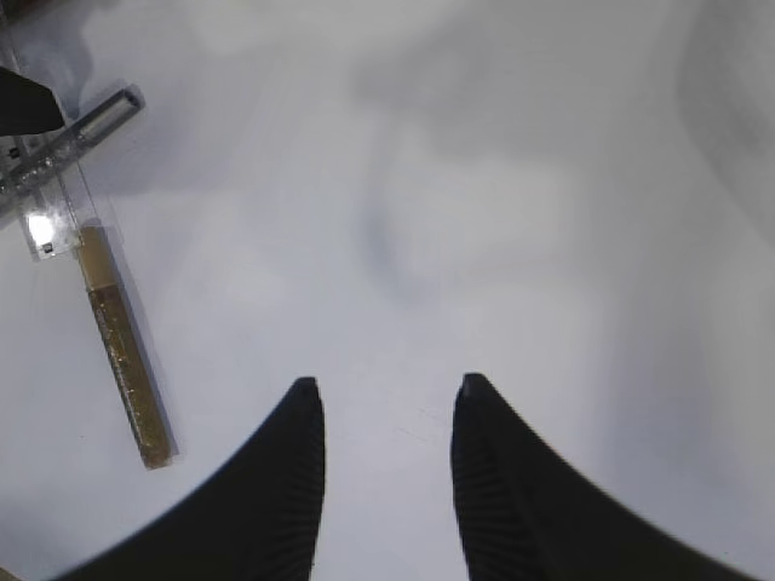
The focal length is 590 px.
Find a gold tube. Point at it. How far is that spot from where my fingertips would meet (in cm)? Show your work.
Where the fingertips would meet: pixel (384, 392), depth ≈ 12.1 cm
Gold tube: pixel (105, 299), depth ≈ 30.5 cm
Ahead = object depth − fingertip depth = 30.5 − 12.1 = 18.4 cm
Right of the fingertips ≈ -14.4 cm
Down from the fingertips ≈ -0.9 cm
Total distance = √(ahead² + right² + down²) = √(18.4² + (-14.4)² + (-0.9)²) = 23.4 cm
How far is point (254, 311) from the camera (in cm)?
30.7
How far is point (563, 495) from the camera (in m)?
0.076
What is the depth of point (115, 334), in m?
0.306
